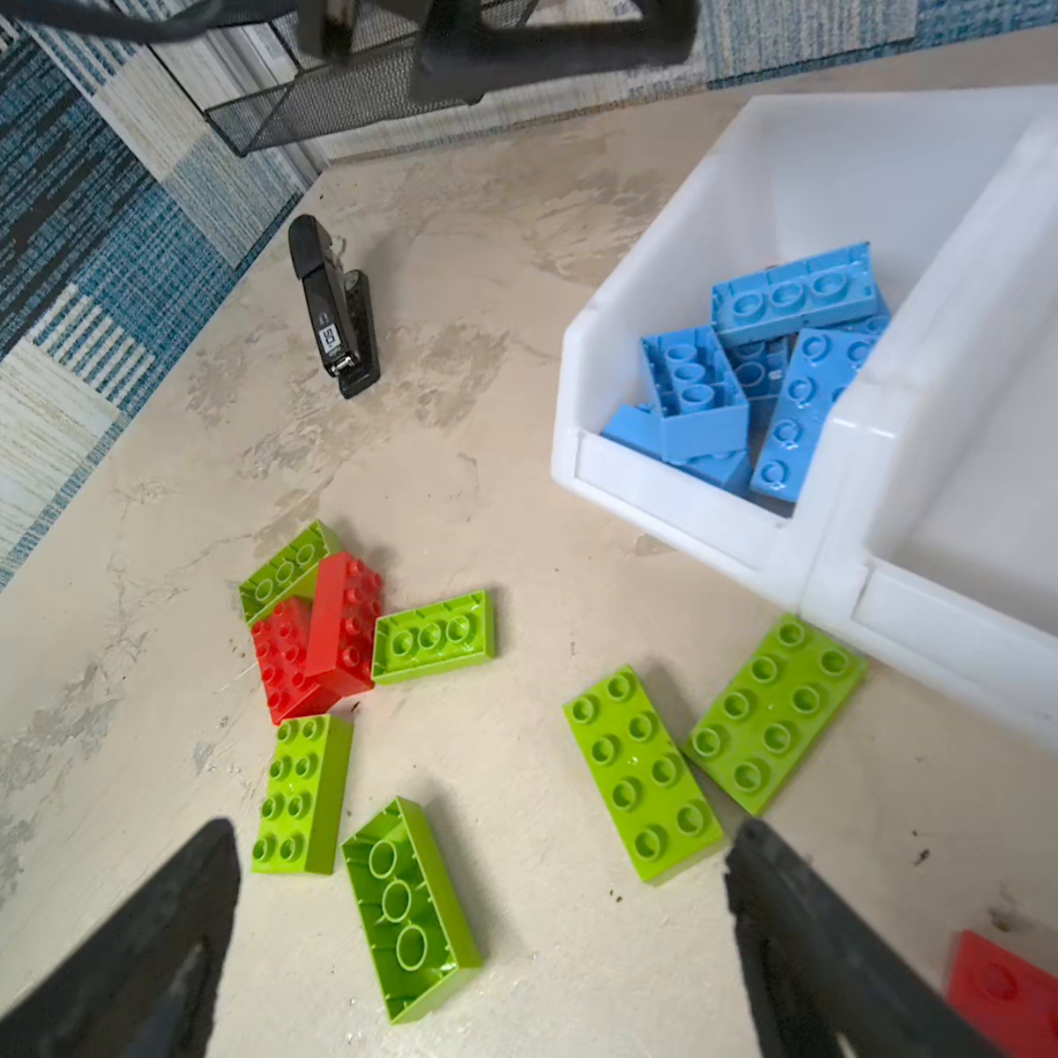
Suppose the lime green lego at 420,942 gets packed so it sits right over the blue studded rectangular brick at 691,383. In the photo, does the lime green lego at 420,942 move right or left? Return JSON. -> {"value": "right"}
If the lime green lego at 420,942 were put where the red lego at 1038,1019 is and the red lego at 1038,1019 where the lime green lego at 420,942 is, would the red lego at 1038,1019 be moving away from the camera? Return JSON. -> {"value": "yes"}
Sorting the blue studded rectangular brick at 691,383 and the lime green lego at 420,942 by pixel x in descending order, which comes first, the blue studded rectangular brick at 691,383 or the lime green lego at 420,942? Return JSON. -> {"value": "the blue studded rectangular brick"}
